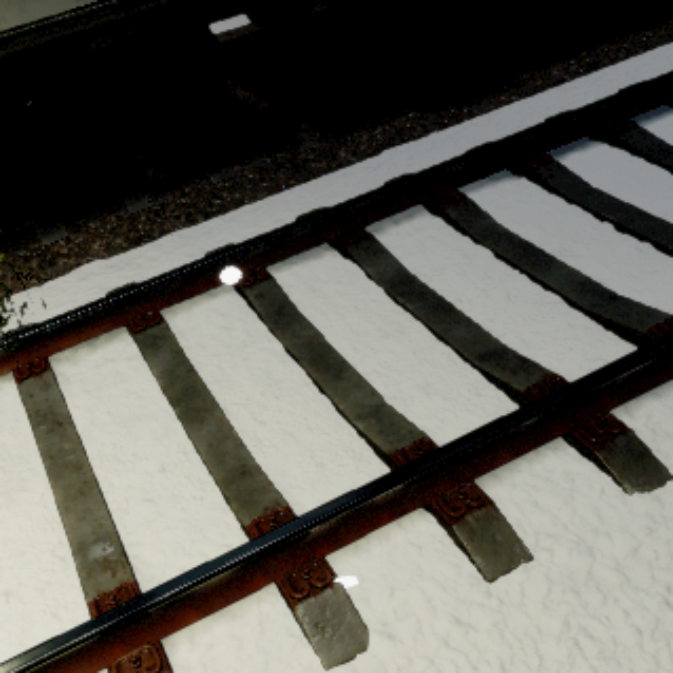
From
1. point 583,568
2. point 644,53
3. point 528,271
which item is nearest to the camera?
point 583,568

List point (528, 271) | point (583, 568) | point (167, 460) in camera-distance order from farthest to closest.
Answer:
point (528, 271), point (167, 460), point (583, 568)

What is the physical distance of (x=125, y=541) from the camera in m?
3.05

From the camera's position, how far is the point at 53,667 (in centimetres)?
241

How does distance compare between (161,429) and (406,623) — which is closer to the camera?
(406,623)

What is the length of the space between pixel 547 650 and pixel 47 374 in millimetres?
2959

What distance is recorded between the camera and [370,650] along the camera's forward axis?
2622mm

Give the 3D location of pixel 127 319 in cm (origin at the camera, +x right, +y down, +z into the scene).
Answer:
(-135, -10, 417)

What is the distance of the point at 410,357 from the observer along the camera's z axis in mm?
3930

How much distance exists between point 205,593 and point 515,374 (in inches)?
76.4

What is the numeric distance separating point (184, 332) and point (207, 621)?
199cm

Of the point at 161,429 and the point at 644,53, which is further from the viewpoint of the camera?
the point at 644,53

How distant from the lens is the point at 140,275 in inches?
191

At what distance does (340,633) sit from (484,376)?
166 cm

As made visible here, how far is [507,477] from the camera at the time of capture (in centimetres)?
324

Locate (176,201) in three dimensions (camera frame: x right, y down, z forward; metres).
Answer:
(-1.40, -1.14, 5.69)

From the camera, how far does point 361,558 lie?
292 centimetres

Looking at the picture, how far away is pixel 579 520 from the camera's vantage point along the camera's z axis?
305 cm

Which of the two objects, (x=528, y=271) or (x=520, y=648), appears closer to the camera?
(x=520, y=648)

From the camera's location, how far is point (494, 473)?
10.7ft

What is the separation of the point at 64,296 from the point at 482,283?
2.88m

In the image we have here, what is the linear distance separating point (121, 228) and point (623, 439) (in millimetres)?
3988

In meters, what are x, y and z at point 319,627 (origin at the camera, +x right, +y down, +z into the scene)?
(-0.08, 1.17, 2.64)
